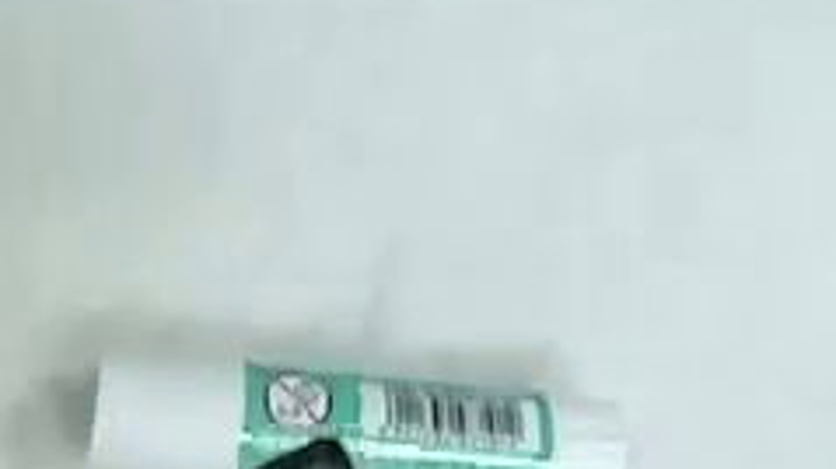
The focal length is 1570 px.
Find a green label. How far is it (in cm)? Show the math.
Position in the image: (431, 439)
Opposite edges: (248, 423), (550, 453)
Size in the image = √((550 - 248)² + (453 - 423)²) = 303 px
Physical size ≈ 5.0 cm
Depth = focal length × physical size / size in the image = 1570 × 5.0 / 303 = 25.9 cm
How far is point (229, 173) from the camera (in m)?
0.266
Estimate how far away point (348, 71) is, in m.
0.278
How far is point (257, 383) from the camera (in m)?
0.252
